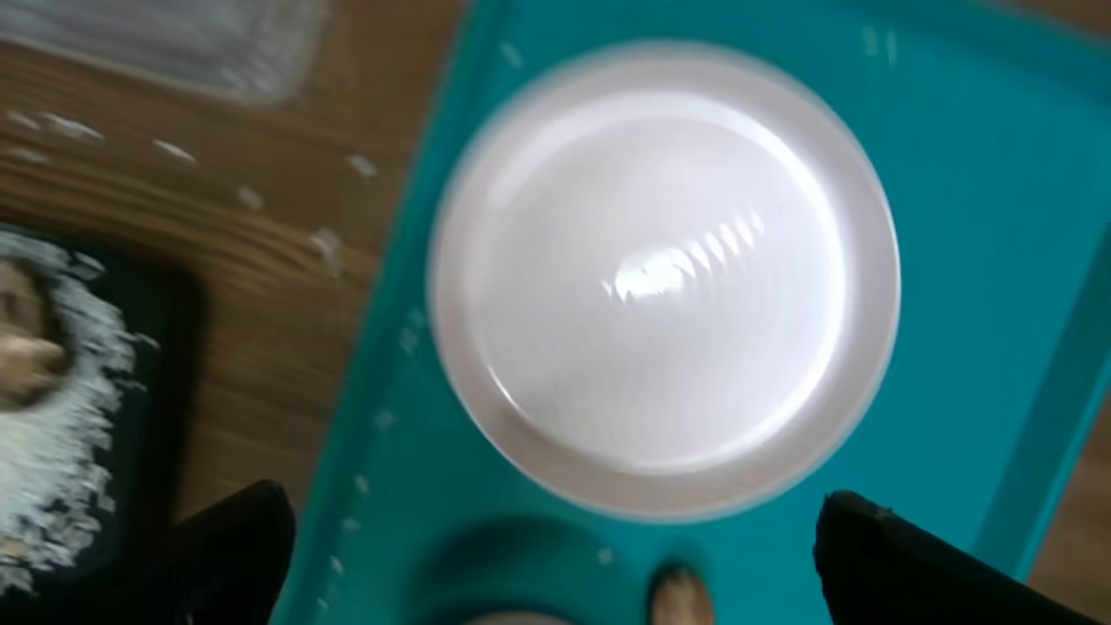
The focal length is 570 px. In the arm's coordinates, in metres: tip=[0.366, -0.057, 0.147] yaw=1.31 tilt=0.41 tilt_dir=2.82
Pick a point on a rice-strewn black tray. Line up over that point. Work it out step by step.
Rice-strewn black tray: pixel (136, 283)
Spot straight below the gripper: (546, 374)
Error right in the image ~ -0.179 m
Error up in the image ~ 0.037 m
Image right, in the arm's axes = (cos(yaw), sin(yaw)) = (cos(1.31), sin(1.31)) = (0.258, 0.966)
Image up, in the arm's axes = (-sin(yaw), cos(yaw)) = (-0.966, 0.258)
Move = error right * image right + error up * image up = -0.179 * (0.258, 0.966) + 0.037 * (-0.966, 0.258) = (-0.082, -0.163) m
Target = tip + move = (0.366, -0.057) + (-0.082, -0.163) = (0.284, -0.220) m
Distance to move = sqrt((-0.082)**2 + (-0.163)**2) = 0.182 m
Already lined up (within 0.02 m)? 0.182 >= 0.02, so no
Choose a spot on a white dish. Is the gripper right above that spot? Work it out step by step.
White dish: pixel (665, 276)
Spot straight below the gripper: (546, 374)
Error right in the image ~ 0.052 m
Error up in the image ~ 0.043 m
Image right, in the arm's axes = (cos(yaw), sin(yaw)) = (cos(1.31), sin(1.31)) = (0.258, 0.966)
Image up, in the arm's axes = (-sin(yaw), cos(yaw)) = (-0.966, 0.258)
Move = error right * image right + error up * image up = 0.052 * (0.258, 0.966) + 0.043 * (-0.966, 0.258) = (-0.028, 0.061) m
Target = tip + move = (0.366, -0.057) + (-0.028, 0.061) = (0.338, 0.004) m
Distance to move = sqrt((-0.028)**2 + 0.061**2) = 0.067 m
Lined up (within 0.02 m)? 0.067 >= 0.02, so no
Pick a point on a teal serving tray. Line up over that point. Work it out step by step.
Teal serving tray: pixel (966, 89)
Spot straight below the gripper: (546, 374)
Error right in the image ~ 0.182 m
Error up in the image ~ 0.126 m
Image right, in the arm's axes = (cos(yaw), sin(yaw)) = (cos(1.31), sin(1.31)) = (0.258, 0.966)
Image up, in the arm's axes = (-sin(yaw), cos(yaw)) = (-0.966, 0.258)
Move = error right * image right + error up * image up = 0.182 * (0.258, 0.966) + 0.126 * (-0.966, 0.258) = (-0.075, 0.208) m
Target = tip + move = (0.366, -0.057) + (-0.075, 0.208) = (0.291, 0.151) m
Distance to move = sqrt((-0.075)**2 + 0.208**2) = 0.221 m
Already lined up (within 0.02 m)? 0.221 >= 0.02, so no
